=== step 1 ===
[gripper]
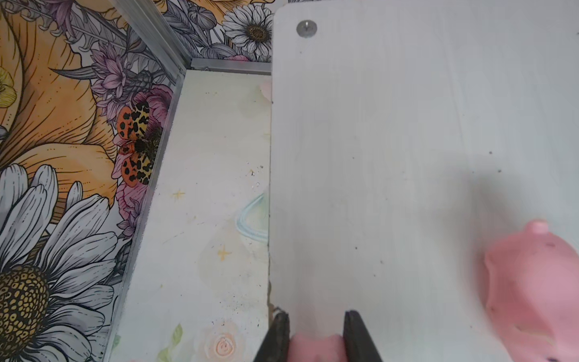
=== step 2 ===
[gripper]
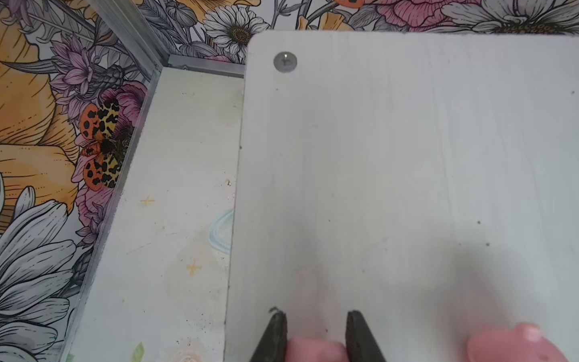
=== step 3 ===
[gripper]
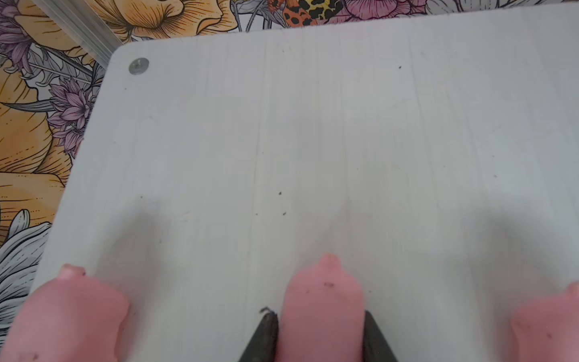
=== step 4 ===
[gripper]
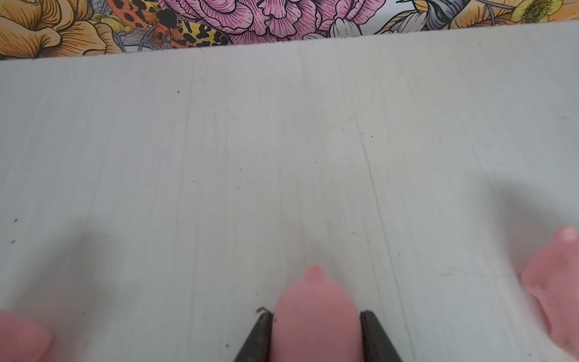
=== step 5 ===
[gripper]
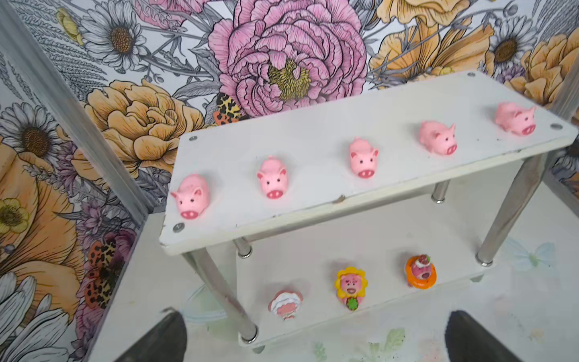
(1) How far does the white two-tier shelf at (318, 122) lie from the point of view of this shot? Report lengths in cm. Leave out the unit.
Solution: 39.7
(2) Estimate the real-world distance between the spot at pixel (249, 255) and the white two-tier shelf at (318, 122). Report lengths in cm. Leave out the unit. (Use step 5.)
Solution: 33.1
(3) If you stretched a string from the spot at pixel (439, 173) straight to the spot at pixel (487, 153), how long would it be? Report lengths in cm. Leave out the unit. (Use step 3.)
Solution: 2.3
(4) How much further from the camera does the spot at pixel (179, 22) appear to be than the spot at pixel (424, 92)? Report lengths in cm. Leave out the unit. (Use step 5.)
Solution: 14.5
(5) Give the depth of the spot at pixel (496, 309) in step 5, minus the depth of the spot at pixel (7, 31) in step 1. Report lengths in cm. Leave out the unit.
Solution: 15.2
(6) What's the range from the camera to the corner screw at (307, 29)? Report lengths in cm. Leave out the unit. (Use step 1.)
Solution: 15.5
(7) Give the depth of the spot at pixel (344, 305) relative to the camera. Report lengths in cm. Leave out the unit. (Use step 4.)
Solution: 8.4
